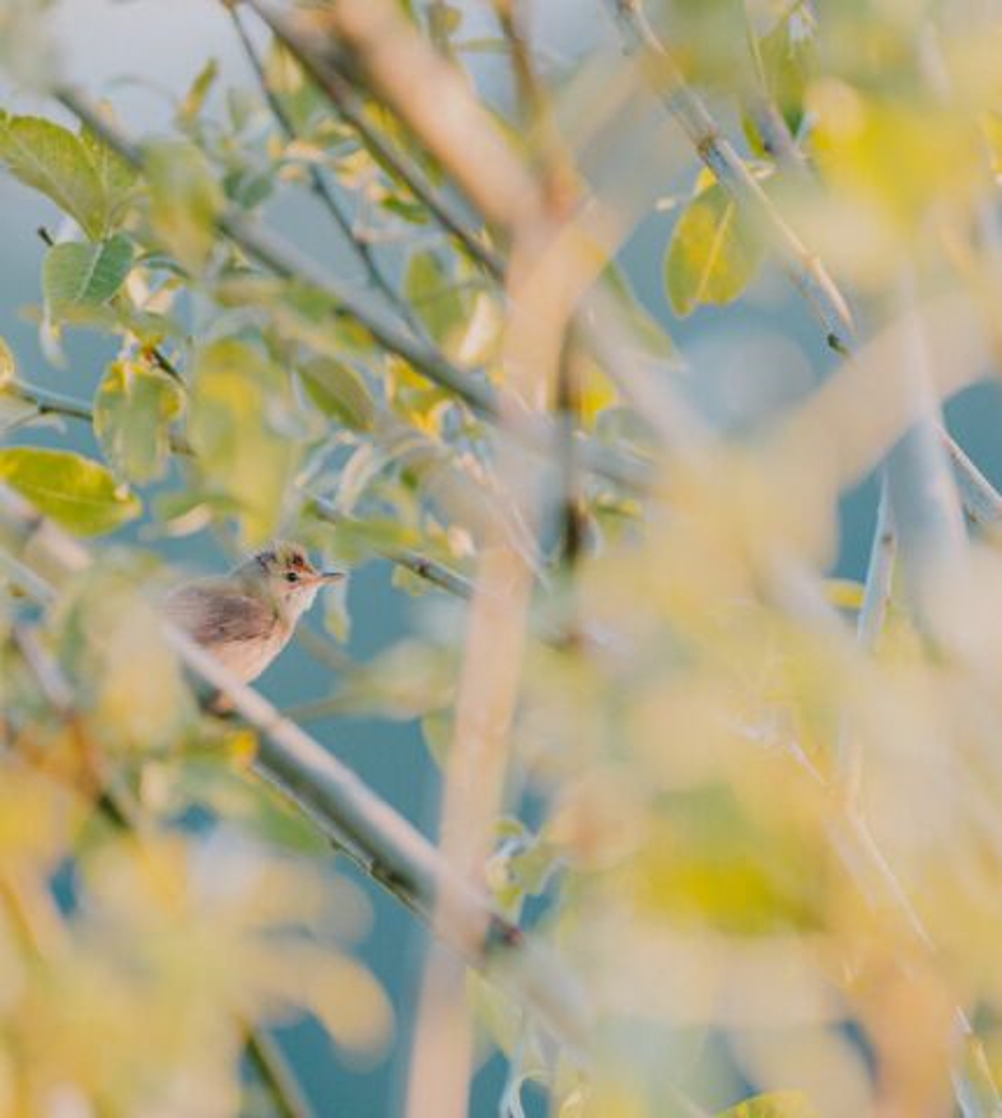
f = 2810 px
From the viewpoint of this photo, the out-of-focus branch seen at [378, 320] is 4.8 ft away.
